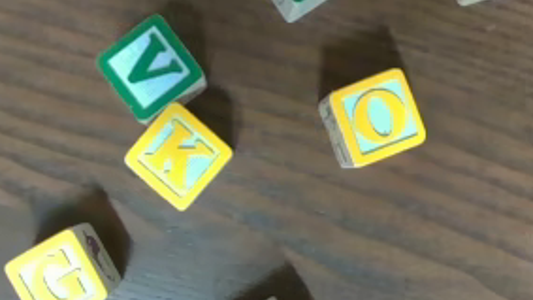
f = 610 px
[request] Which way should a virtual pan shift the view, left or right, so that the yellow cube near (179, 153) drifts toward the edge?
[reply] Right
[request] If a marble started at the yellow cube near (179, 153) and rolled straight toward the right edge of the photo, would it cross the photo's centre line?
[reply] Yes
